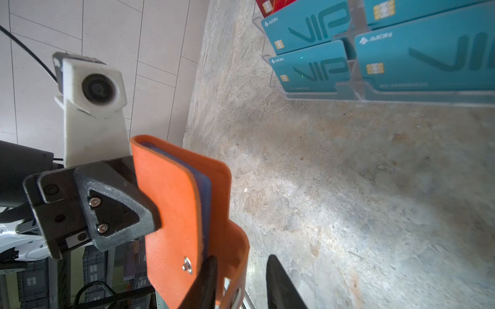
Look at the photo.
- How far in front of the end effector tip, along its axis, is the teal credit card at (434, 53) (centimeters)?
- 5.6 cm
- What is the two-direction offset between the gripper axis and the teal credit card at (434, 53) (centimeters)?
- right 11.5 cm / up 9.7 cm
